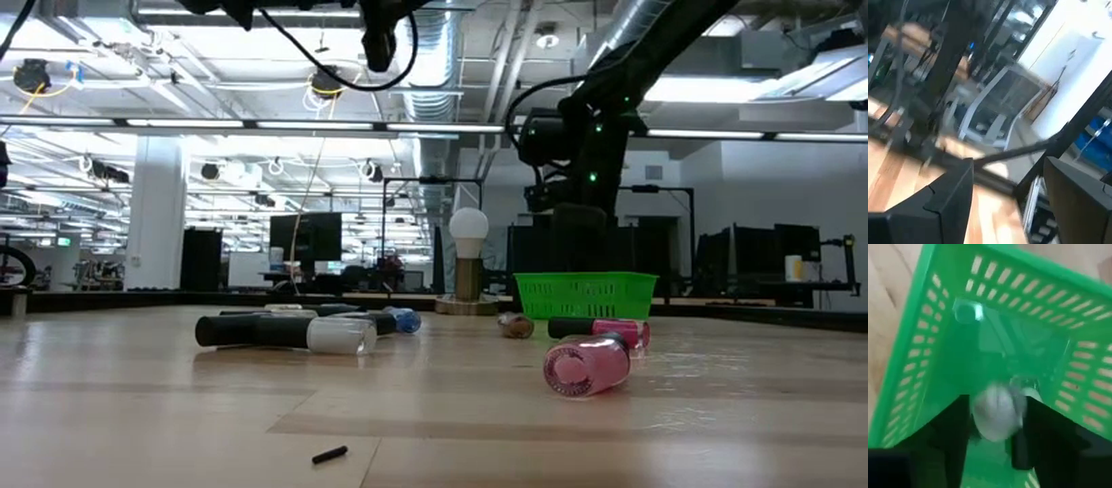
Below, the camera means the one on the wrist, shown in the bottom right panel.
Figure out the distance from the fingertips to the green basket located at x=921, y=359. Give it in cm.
4.7 centimetres
